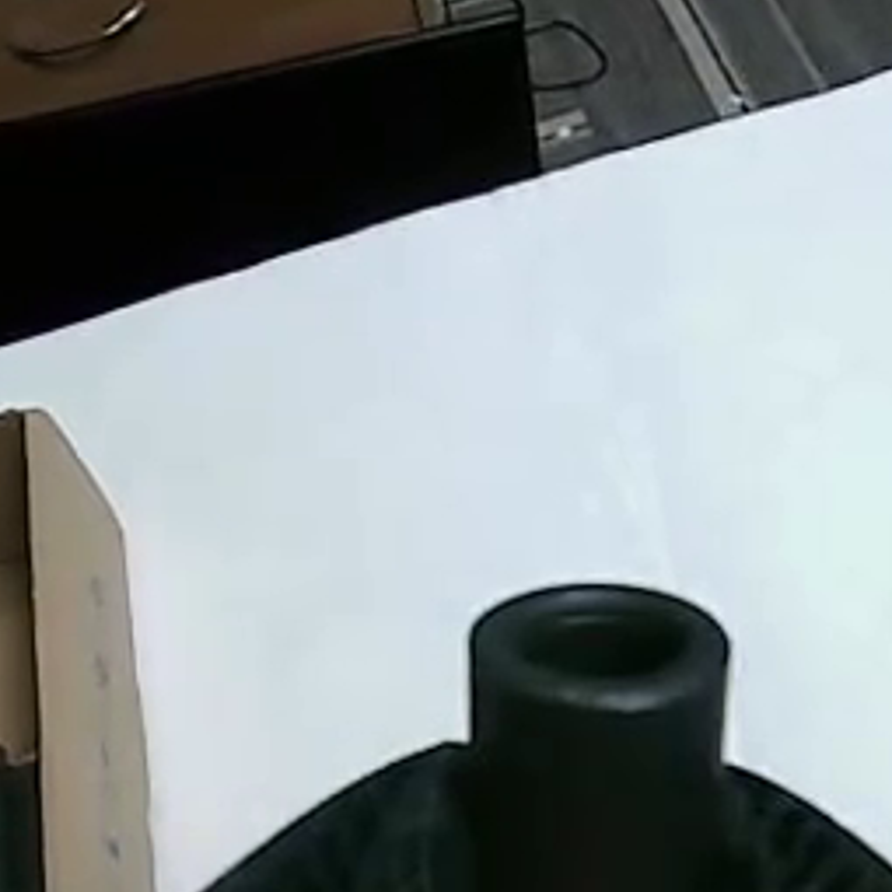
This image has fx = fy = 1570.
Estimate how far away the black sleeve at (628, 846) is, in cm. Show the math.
Actual span: about 2.1 cm
Edge pixels: (472, 843), (728, 849)
Span in the image = sqrt((728 - 472)^2 + (849 - 843)^2) = 256 px
Depth = focal length * actual span / span in the image = 1570 * 2.1 / 256 = 12.9 cm
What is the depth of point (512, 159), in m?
1.146
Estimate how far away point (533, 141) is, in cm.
113.7
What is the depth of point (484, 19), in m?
1.054
